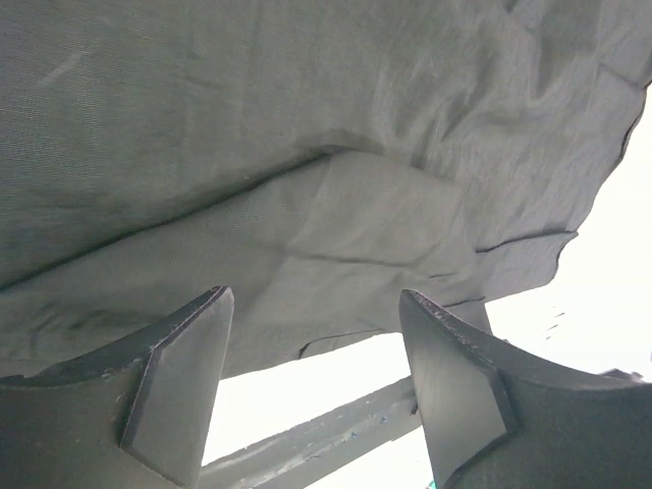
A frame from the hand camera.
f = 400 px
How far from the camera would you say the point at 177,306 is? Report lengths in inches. 8.4
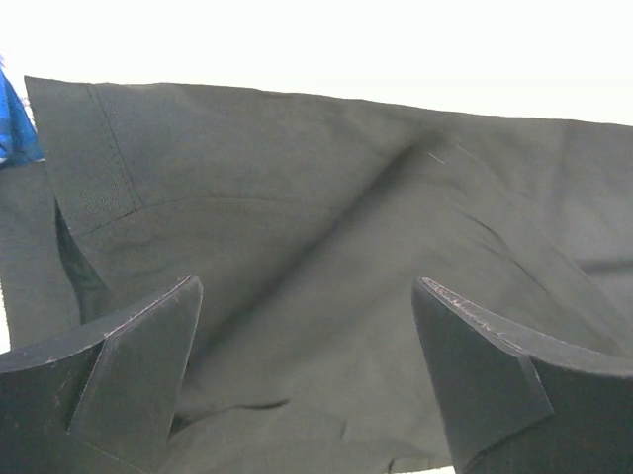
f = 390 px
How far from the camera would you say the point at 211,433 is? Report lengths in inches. 9.3
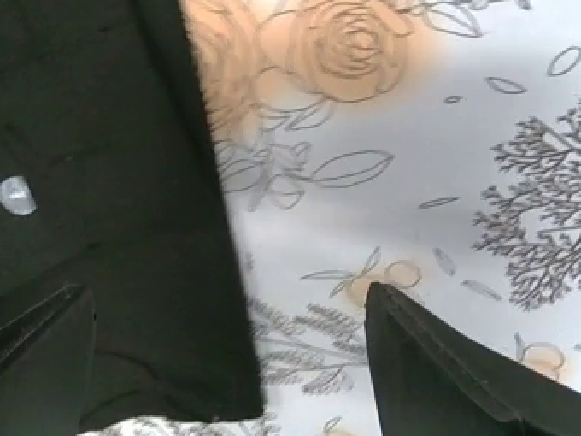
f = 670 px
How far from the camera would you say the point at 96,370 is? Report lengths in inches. 8.7
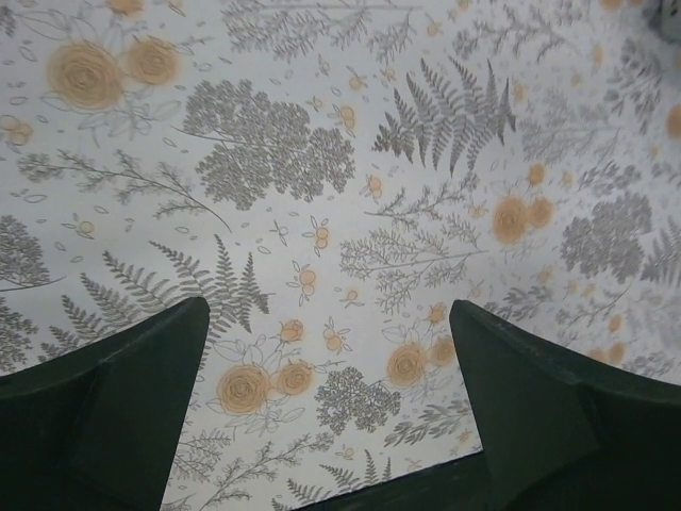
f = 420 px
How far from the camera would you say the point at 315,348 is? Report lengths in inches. 13.4
